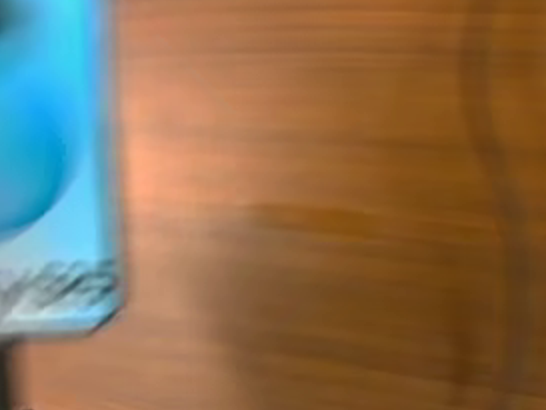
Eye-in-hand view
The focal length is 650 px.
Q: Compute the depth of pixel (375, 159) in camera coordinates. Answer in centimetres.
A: About 39.4 cm.
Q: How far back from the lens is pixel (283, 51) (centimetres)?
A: About 43.1 cm.
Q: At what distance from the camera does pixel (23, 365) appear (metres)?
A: About 0.448 m.
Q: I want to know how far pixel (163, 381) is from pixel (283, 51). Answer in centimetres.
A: About 22.4 cm.
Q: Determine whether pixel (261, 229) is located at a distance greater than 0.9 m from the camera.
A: No.
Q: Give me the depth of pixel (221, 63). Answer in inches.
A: About 17.5 in.
